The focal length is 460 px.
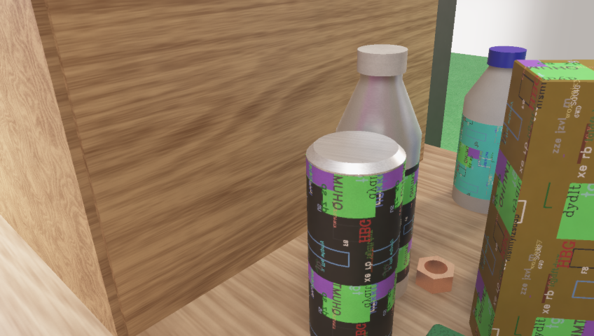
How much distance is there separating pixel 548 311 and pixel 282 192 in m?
0.20

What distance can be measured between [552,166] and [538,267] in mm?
57

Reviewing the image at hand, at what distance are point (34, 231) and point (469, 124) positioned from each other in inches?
14.93

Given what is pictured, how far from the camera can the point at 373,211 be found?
0.23m

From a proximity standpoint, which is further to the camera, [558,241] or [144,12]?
[144,12]

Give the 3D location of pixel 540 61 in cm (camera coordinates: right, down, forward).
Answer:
(12.0, -5.2, 22.7)

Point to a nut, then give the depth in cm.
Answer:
(435,280), 33.1 cm

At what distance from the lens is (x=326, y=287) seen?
0.26m

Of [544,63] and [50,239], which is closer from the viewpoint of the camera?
[544,63]

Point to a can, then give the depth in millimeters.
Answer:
[353,232], 238 millimeters

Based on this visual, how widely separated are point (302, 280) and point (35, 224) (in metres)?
0.21

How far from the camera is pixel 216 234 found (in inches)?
13.20

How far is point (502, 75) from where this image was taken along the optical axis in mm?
393

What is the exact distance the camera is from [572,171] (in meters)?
0.21

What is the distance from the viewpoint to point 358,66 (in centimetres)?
28.0

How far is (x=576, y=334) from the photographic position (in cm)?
25.2

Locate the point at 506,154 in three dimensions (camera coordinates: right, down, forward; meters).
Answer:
(0.110, -0.007, 0.242)

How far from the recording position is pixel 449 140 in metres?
2.79

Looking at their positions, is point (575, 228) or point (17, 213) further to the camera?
point (17, 213)
